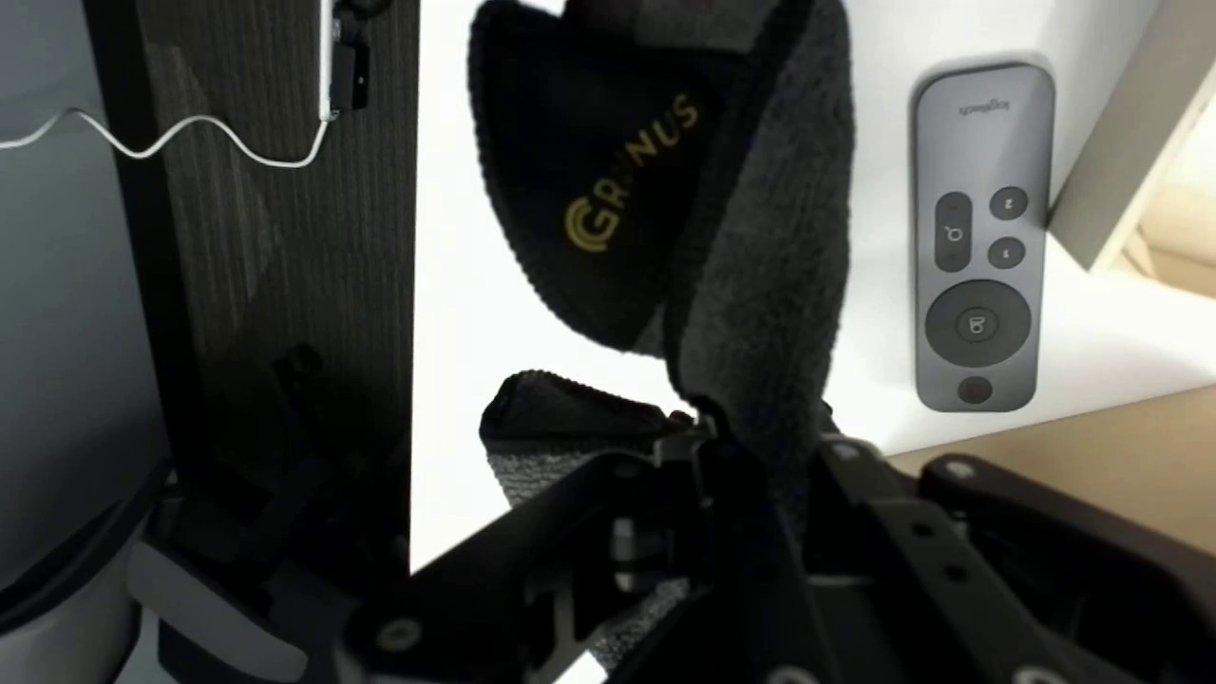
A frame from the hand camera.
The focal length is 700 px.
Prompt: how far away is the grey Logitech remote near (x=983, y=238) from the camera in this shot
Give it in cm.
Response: about 27.8 centimeters

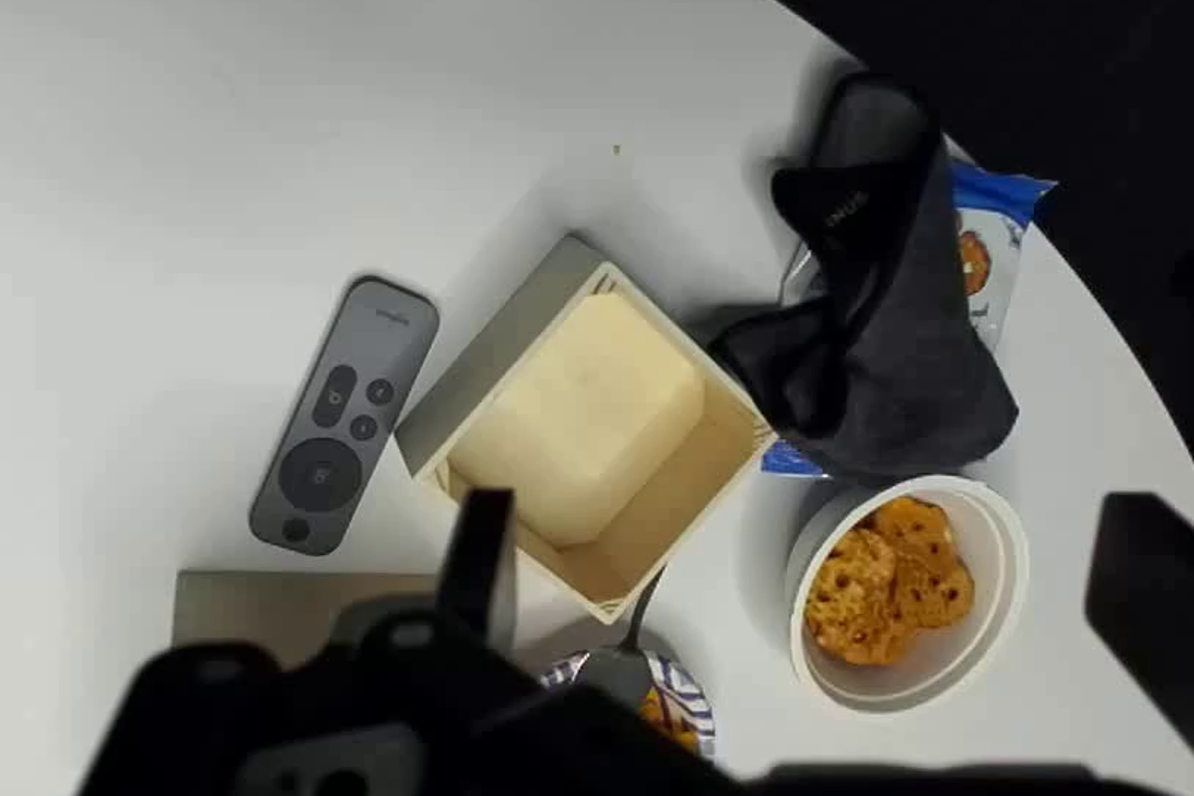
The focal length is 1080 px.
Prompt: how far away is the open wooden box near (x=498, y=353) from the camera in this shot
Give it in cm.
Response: about 50.7 centimeters

